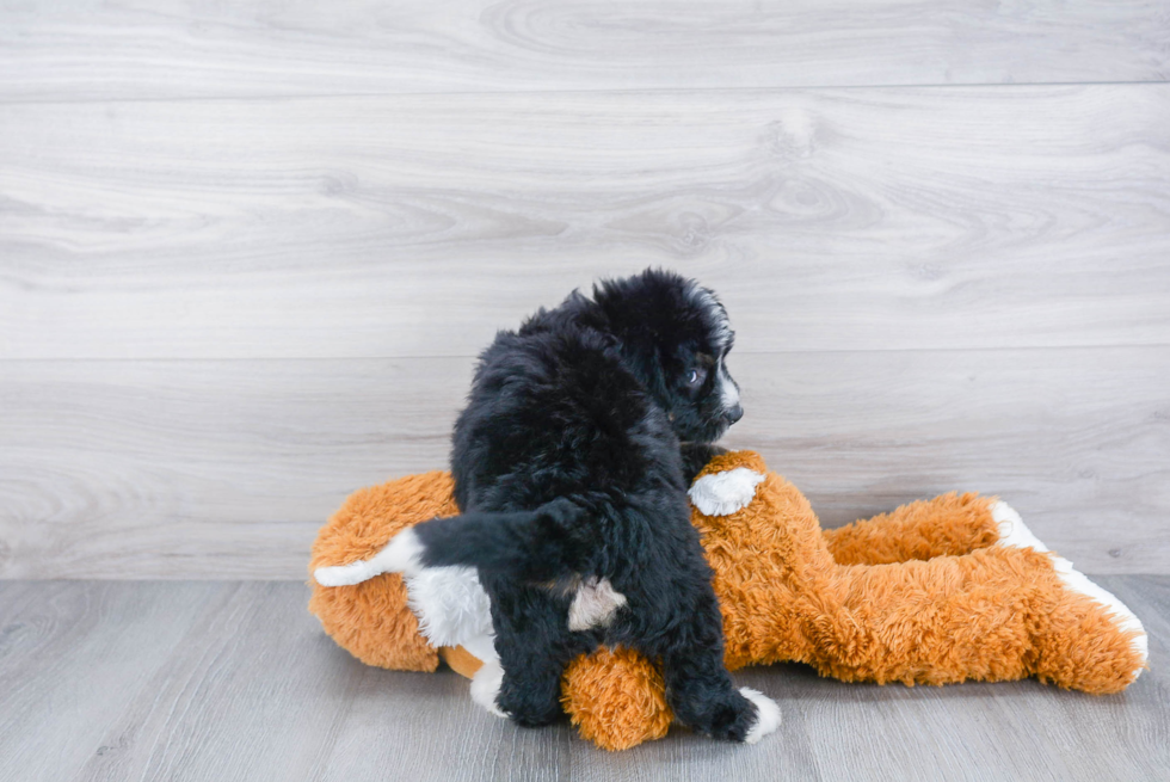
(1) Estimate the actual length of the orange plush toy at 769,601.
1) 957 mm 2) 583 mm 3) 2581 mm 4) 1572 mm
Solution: 2) 583 mm
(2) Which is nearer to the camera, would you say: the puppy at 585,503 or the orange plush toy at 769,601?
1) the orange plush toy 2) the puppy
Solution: 2) the puppy
